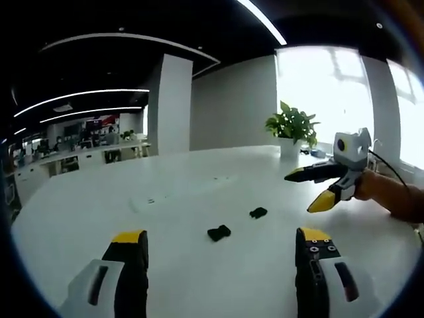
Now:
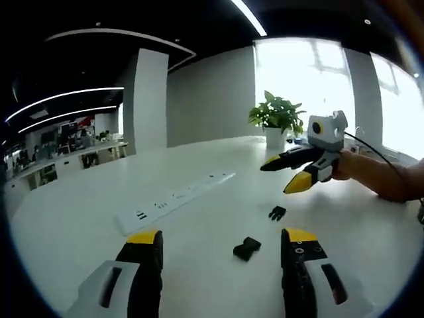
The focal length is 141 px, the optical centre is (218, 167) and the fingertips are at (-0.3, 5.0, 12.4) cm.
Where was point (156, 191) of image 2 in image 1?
[173, 191]
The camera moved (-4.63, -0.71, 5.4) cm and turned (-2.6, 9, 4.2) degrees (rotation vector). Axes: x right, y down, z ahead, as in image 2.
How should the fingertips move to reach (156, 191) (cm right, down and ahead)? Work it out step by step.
Same point in image 1: (173, 191)
Lens distortion: too large to triangulate
Depth ≈ 26.9 cm
Right of the camera ≈ -12.8 cm
Down from the camera ≈ 5.1 cm
Offset = (right, down, depth) − fingertips = (-12.8, 5.1, 26.9) − (-0.3, 5.0, 12.4) = (-12.5, 0.1, 14.5) cm
Would the fingertips close on that exact spot? no
